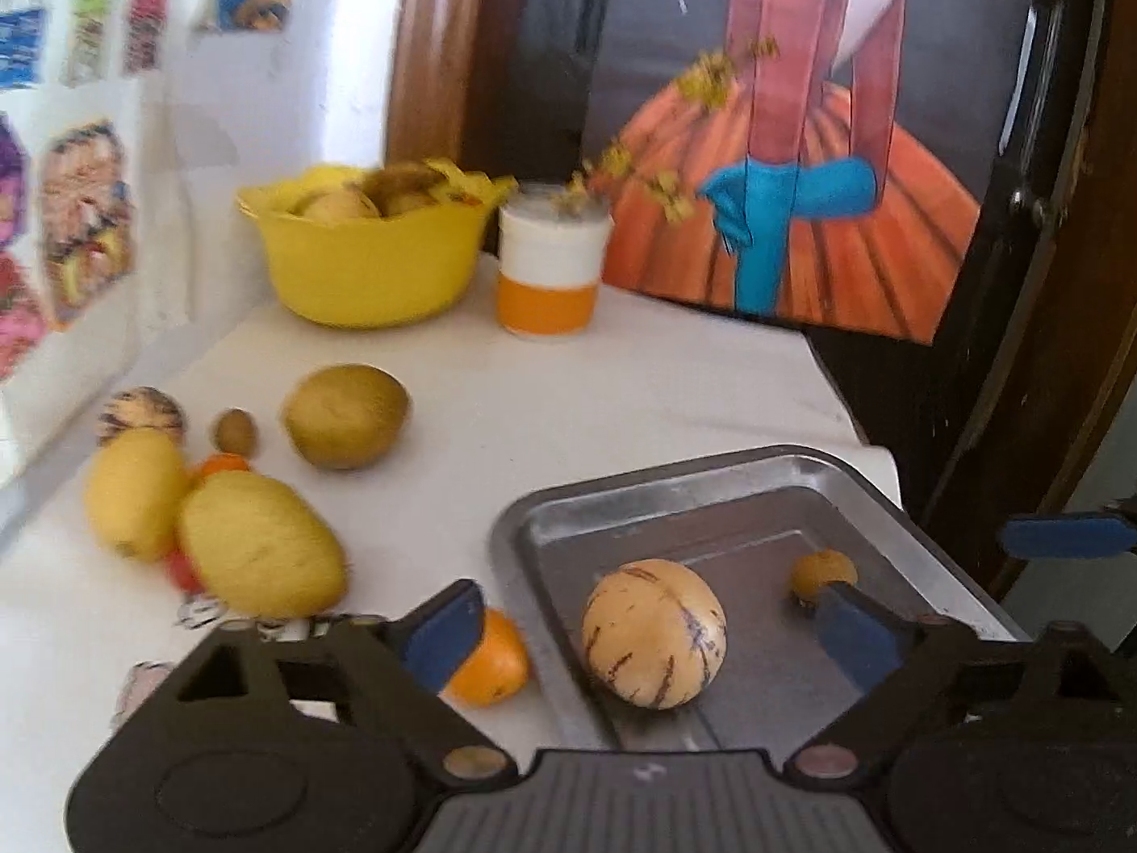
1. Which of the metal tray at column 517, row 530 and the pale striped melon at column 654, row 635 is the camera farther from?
The metal tray
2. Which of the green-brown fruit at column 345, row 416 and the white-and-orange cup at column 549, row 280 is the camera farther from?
The white-and-orange cup
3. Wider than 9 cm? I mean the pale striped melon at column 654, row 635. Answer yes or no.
No
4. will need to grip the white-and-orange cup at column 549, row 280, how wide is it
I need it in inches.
About 3.0 in
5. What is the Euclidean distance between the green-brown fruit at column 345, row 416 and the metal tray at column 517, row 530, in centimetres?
About 9.9 cm
